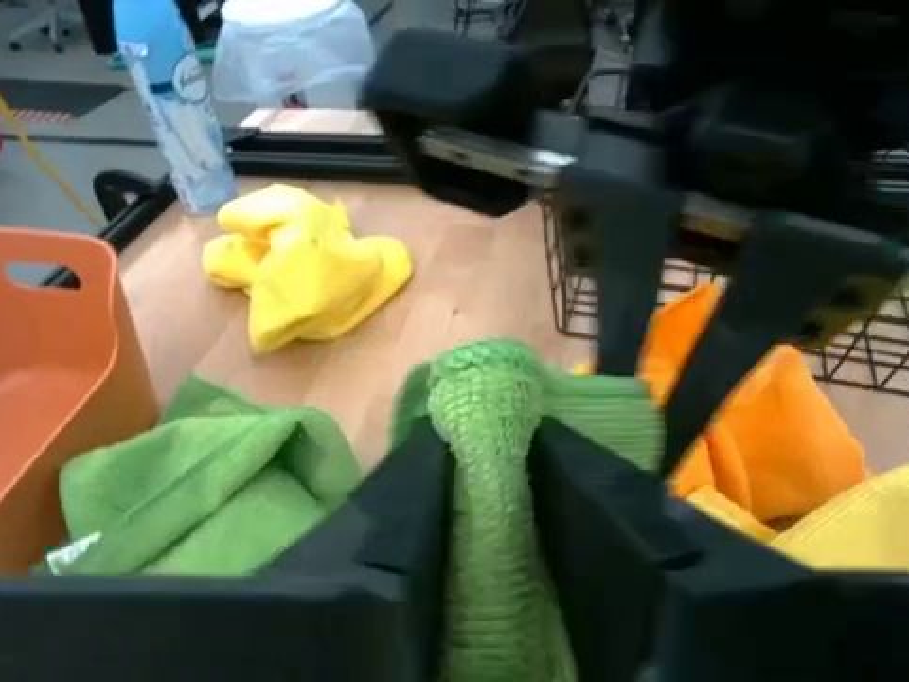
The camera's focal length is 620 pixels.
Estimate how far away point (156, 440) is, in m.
0.339
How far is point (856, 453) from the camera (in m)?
0.309
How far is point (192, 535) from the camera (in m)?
0.298
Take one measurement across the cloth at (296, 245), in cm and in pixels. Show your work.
Actual size: about 13.0 cm
Edge pixels: (261, 189), (348, 329)
Apparent size = sqrt((348 - 261)^2 + (329 - 189)^2) = 165 px
